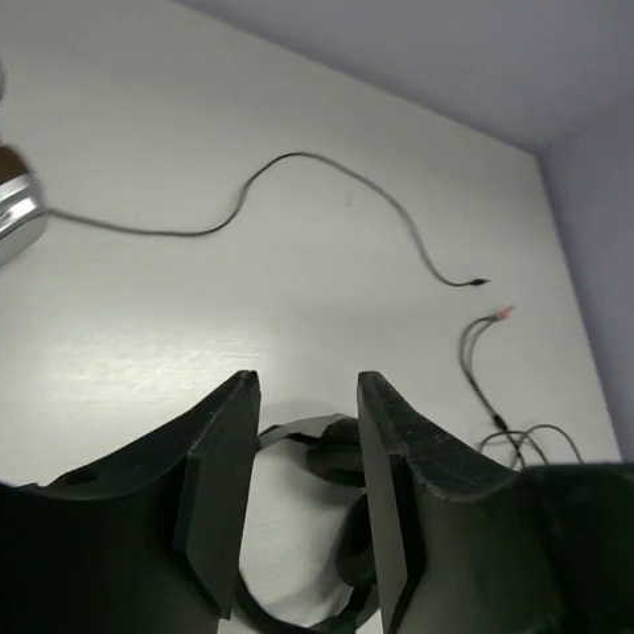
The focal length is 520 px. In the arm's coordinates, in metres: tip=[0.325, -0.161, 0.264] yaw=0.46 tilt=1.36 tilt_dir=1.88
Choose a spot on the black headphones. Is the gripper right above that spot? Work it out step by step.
Black headphones: at (325, 453)
Going straight down, the gripper lands at: (97, 478)
Error right in the picture ≈ 0.158 m
Error up in the picture ≈ 0.027 m
Picture right, in the arm's axes = (cos(yaw), sin(yaw)) = (cos(0.46), sin(0.46)) = (0.896, 0.444)
Picture up, in the arm's axes = (-sin(yaw), cos(yaw)) = (-0.444, 0.896)
Move = error right × picture right + error up × picture up = 0.158 × (0.896, 0.444) + 0.027 × (-0.444, 0.896) = (0.130, 0.094) m
Goal = tip + move = (0.325, -0.161) + (0.130, 0.094) = (0.455, -0.067) m
Distance to move = √(0.130² + 0.094²) = 0.160 m
Lined up (within 0.02 m)? 0.160 ≥ 0.02, so no
